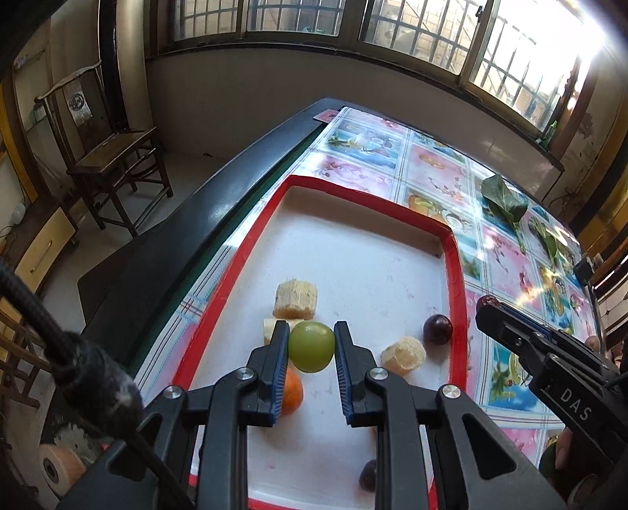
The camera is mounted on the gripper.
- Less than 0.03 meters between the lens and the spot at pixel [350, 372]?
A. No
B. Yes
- A.
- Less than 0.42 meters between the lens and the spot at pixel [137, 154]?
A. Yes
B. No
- B.
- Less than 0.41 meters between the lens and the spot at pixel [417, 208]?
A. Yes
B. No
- A.
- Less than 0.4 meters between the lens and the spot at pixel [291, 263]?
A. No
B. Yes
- B.
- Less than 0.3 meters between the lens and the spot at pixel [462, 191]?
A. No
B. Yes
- A.
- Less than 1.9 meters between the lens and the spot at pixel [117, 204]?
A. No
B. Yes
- B.
